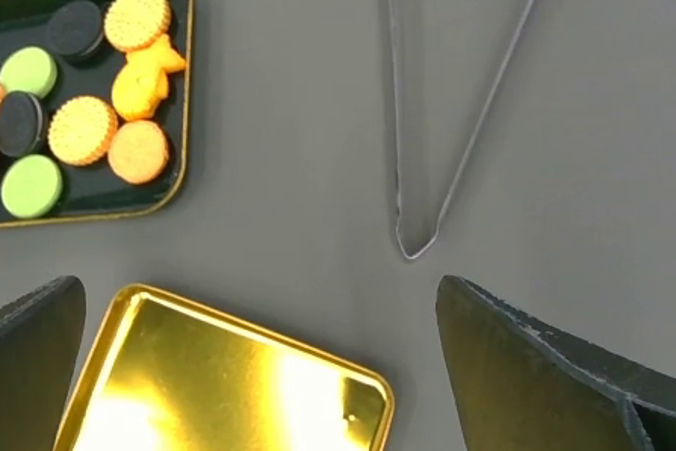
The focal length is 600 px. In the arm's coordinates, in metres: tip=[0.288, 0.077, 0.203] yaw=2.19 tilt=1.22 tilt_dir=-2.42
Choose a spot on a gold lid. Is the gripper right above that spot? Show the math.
Gold lid: at (221, 430)
Spot straight below the gripper: (362, 356)
Offset right in the image ≈ -0.081 m
Offset up in the image ≈ -0.038 m
Image right, in the arm's axes = (cos(yaw), sin(yaw)) = (cos(2.19), sin(2.19)) = (-0.580, 0.814)
Image up, in the arm's axes = (-sin(yaw), cos(yaw)) = (-0.814, -0.580)
Move = offset right × image right + offset up × image up = -0.081 × (-0.580, 0.814) + (-0.038) × (-0.814, -0.580) = (0.078, -0.044) m
New position = tip + move = (0.288, 0.077) + (0.078, -0.044) = (0.366, 0.033) m
Distance to move = √(0.078² + (-0.044)²) = 0.090 m
Lined up (within 0.02 m)? 0.090 ≥ 0.02, so no
